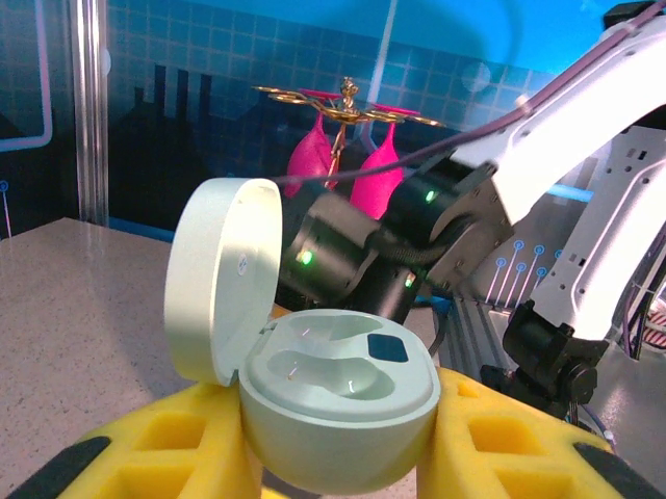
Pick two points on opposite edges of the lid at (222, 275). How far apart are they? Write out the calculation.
Actual size ~ 3.6 cm
Opposite edges: (205, 382), (238, 179)
Size in the image = sqrt((238 - 205)**2 + (382 - 179)**2) = 206 px
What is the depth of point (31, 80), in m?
0.625
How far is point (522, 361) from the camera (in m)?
0.422
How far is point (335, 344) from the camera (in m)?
0.084
